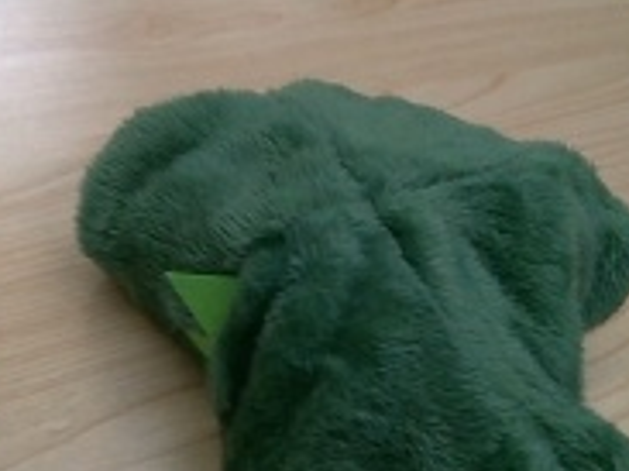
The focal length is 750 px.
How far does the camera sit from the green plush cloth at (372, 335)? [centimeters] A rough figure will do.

15 cm

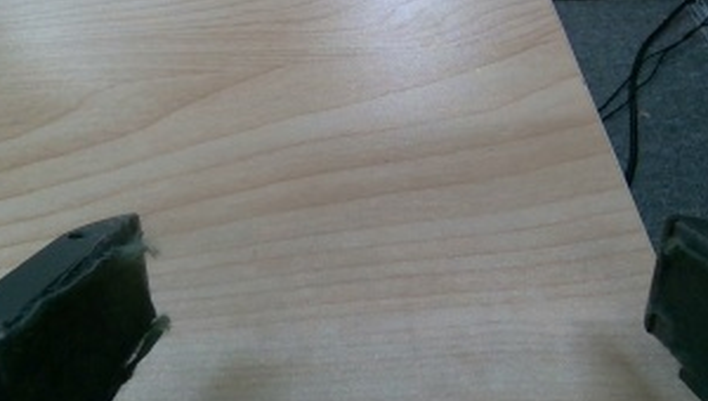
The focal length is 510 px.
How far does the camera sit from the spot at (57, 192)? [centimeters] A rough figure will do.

14 cm

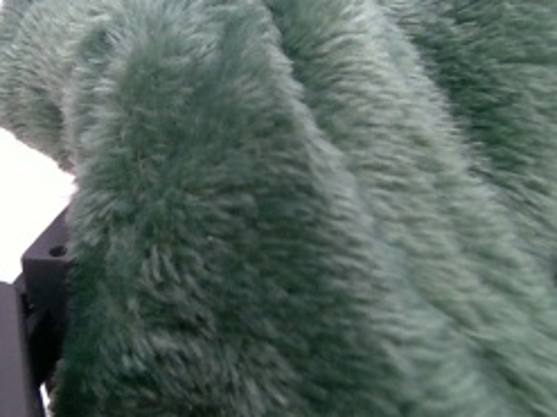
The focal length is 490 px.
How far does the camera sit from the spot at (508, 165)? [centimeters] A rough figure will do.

7 cm

